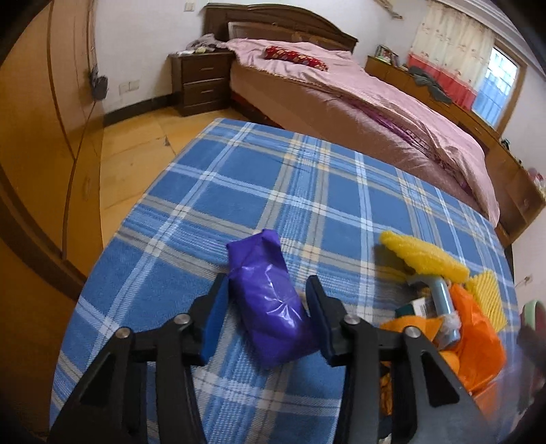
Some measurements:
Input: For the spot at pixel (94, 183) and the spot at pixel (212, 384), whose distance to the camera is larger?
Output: spot at pixel (94, 183)
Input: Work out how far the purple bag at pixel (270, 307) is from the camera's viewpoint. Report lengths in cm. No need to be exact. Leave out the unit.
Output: 10
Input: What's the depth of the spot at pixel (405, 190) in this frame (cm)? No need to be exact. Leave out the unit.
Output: 23
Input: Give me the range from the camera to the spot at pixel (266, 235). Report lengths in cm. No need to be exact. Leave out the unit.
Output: 12
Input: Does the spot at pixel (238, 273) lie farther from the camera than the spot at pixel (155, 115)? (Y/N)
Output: N
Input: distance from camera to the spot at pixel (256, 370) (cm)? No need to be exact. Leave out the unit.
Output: 10
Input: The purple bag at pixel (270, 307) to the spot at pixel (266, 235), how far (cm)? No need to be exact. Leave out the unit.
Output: 4
